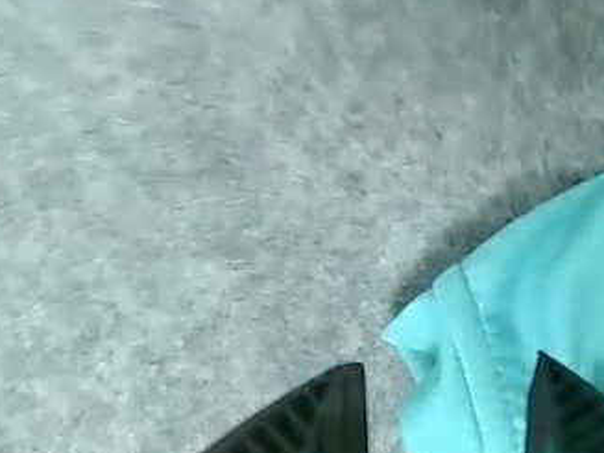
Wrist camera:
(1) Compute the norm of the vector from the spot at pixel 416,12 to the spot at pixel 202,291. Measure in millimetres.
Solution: It comes to 89 mm.
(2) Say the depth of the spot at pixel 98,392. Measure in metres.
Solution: 0.233 m from the camera.
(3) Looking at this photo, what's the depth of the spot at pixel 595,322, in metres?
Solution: It's roughly 0.194 m from the lens.
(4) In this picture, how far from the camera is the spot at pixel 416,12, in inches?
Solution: 7.8 in from the camera.
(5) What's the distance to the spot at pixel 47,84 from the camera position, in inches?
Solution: It's 8.7 in away.
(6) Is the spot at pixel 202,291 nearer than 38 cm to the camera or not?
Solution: yes
